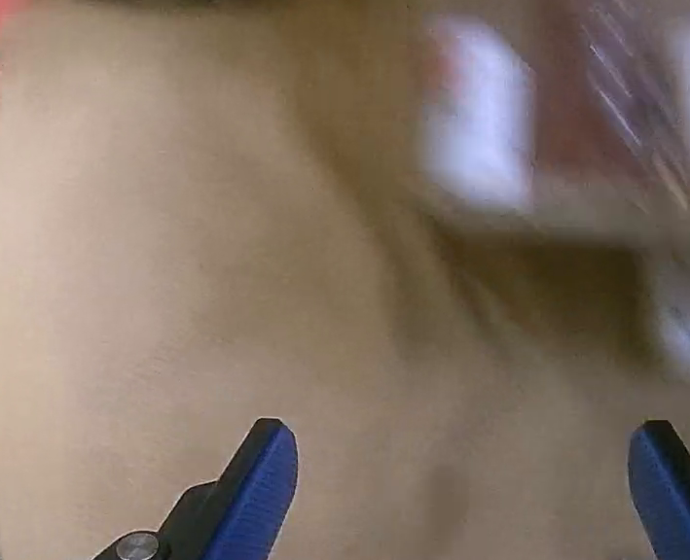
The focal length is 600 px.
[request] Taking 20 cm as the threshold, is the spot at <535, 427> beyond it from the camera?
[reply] no
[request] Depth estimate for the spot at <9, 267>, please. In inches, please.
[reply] 8.1 in
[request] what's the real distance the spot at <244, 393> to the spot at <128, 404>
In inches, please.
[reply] 1.6 in
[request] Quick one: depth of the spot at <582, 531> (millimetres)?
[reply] 157 mm
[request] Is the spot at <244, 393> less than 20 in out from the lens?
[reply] yes
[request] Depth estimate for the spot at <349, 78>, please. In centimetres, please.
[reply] 19.6 cm
